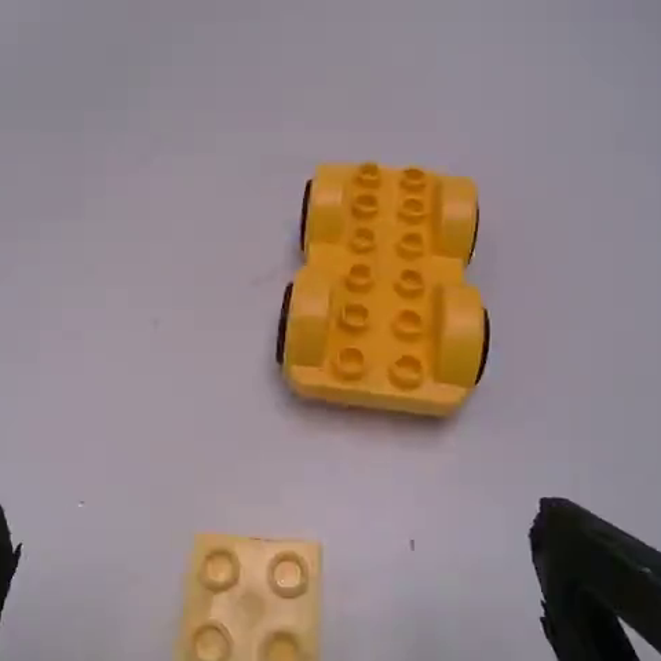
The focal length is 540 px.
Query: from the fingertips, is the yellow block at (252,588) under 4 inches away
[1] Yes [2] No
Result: [1]
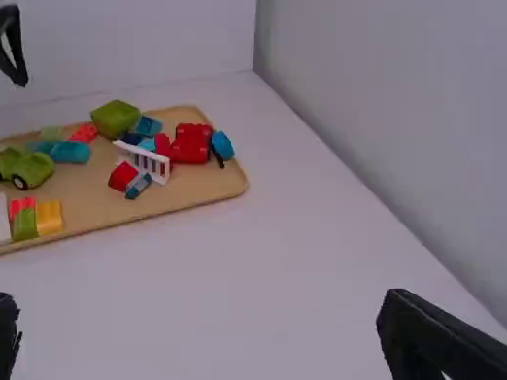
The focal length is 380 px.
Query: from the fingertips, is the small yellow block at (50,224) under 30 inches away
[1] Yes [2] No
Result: [1]
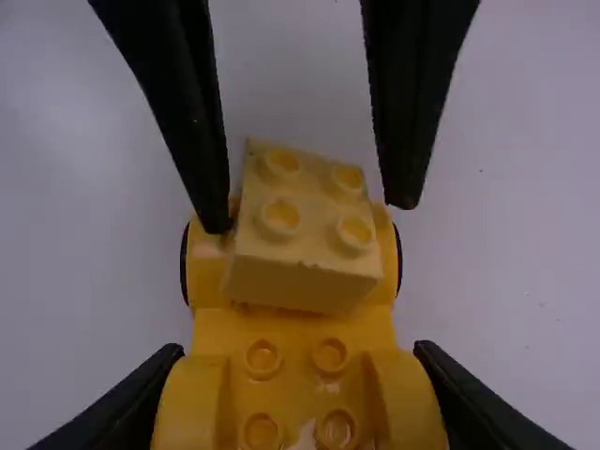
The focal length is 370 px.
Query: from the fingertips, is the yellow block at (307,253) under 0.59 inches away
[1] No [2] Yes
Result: [1]
